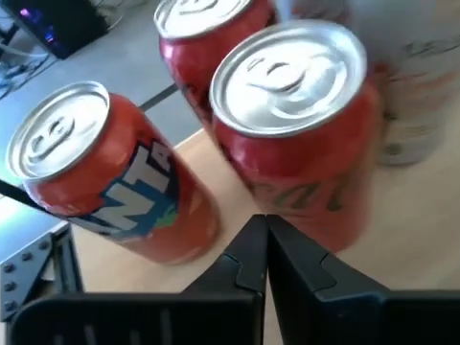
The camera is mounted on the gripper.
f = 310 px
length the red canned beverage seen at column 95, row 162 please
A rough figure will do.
125 mm
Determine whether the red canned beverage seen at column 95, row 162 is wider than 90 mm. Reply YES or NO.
NO
